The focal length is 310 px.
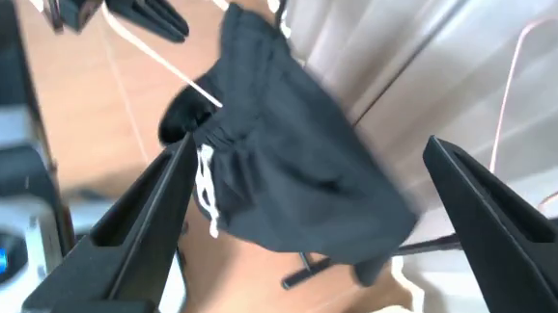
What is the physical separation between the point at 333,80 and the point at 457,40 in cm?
59.5

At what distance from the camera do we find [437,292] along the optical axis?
1.194 m

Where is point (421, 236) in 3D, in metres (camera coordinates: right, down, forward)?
(0.552, 0.310, 1.164)

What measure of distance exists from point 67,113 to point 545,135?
1549 mm

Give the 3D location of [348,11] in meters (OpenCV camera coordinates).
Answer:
(0.242, -0.500, 1.054)

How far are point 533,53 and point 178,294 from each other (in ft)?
3.521

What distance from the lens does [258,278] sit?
3.989ft

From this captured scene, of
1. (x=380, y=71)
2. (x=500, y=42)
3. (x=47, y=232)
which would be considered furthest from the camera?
(x=380, y=71)

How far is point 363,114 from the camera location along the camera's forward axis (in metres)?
1.205

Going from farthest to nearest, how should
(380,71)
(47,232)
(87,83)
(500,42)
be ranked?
(87,83) → (380,71) → (500,42) → (47,232)

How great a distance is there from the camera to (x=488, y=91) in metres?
0.717

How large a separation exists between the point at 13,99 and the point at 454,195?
51.1cm

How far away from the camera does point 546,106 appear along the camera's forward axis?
0.621 metres

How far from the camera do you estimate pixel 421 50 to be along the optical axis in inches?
33.02

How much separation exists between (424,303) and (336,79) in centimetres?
104.2

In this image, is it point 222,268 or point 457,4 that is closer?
point 457,4

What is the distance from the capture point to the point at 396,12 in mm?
867

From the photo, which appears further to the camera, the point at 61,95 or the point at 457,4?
the point at 61,95

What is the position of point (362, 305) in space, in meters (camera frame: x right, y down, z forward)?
(0.349, 0.623, 1.255)

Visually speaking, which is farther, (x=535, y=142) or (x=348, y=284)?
(x=348, y=284)

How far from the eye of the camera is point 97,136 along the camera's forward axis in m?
1.240

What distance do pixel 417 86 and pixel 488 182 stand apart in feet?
2.935

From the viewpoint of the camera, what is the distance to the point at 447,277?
1.111m
